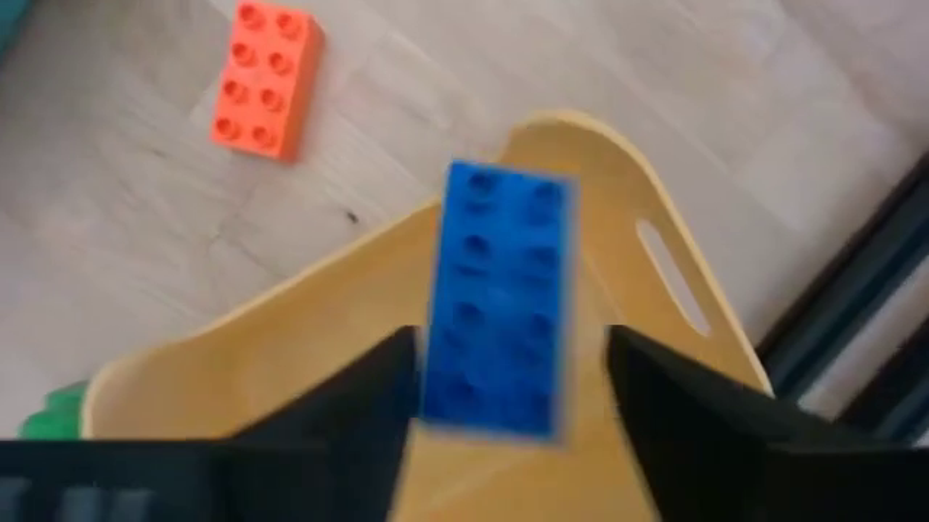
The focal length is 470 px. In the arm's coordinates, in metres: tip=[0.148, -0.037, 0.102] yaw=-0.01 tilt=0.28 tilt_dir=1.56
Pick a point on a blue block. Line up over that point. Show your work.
Blue block: at (501, 296)
Going straight down, the gripper lands at: (513, 343)
Offset right in the picture ≈ -0.003 m
Offset up in the picture ≈ 0.012 m
Picture right, in the arm's axes = (cos(yaw), sin(yaw)) = (cos(-0.01), sin(-0.01)) = (1.000, -0.010)
Picture up, in the arm's axes = (-sin(yaw), cos(yaw)) = (0.010, 1.000)
Move = offset right × picture right + offset up × picture up = -0.003 × (1.000, -0.010) + 0.012 × (0.010, 1.000) = (-0.003, 0.012) m
Target = tip + move = (0.148, -0.037) + (-0.003, 0.012) = (0.145, -0.025) m
Length of the move = √((-0.003)² + 0.012²) = 0.012 m
Lined up before moving (within 0.02 m)? 0.012 < 0.02, so yes
